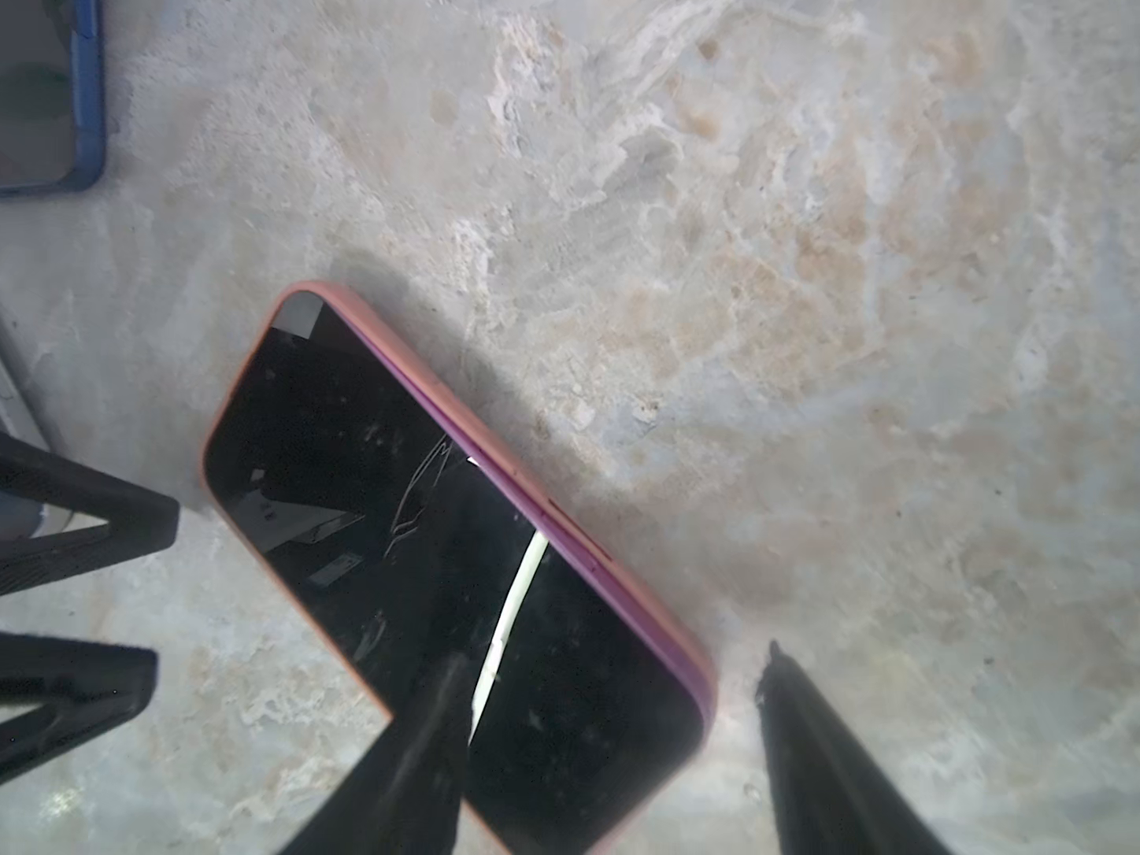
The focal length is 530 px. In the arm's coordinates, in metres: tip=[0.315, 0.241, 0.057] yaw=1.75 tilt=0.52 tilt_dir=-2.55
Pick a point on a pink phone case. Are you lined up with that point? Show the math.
Pink phone case: at (663, 633)
Spot straight below the gripper: (634, 624)
Error right in the image ≈ 0.006 m
Error up in the image ≈ -0.003 m
Image right, in the arm's axes = (cos(yaw), sin(yaw)) = (cos(1.75), sin(1.75)) = (-0.178, 0.984)
Image up, in the arm's axes = (-sin(yaw), cos(yaw)) = (-0.984, -0.178)
Move = error right * image right + error up * image up = 0.006 * (-0.178, 0.984) + (-0.003) * (-0.984, -0.178) = (0.002, 0.006) m
Goal = tip + move = (0.315, 0.241) + (0.002, 0.006) = (0.317, 0.247) m
Length of the move = sqrt(0.002^2 + 0.006^2) = 0.006 m
Lined up (within 0.02 m)? 0.006 < 0.02, so yes
